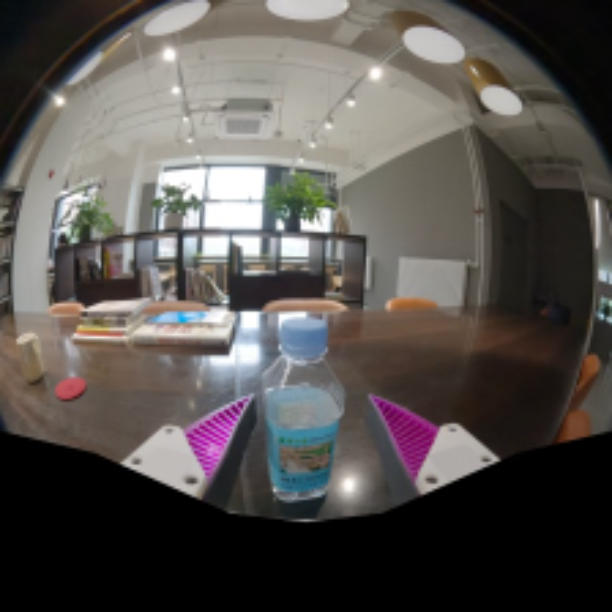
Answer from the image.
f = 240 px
I'm trying to figure out how much farther back the spot at (x=457, y=165) is than the spot at (x=386, y=312). Any idea? Answer in a sentence.
The gap is 1.34 meters.

distance the spot at (x=484, y=362) and the spot at (x=457, y=165)
Answer in a sentence.
It's about 3.27 meters.

does the spot at (x=146, y=189) exceed 2.9 meters in distance from the camera
yep

Report the depth value at the spot at (x=135, y=310). Tell me briefly.
Approximately 0.57 meters.

Which of the spot at (x=143, y=203) and the spot at (x=269, y=301) is at the front, depth-wise? Tell me briefly.
Closer: the spot at (x=269, y=301)

In this picture, how far from the camera is the spot at (x=484, y=362)? Tell me briefly.
0.47 meters or so.

In the actual world, the spot at (x=386, y=312) is how far from the spot at (x=135, y=310)? Tell me briefly.
Looks like 0.98 meters.

Tell me how far it is between the spot at (x=143, y=203) and the spot at (x=269, y=301). Tell me briefly.
Just about 5.78 meters.

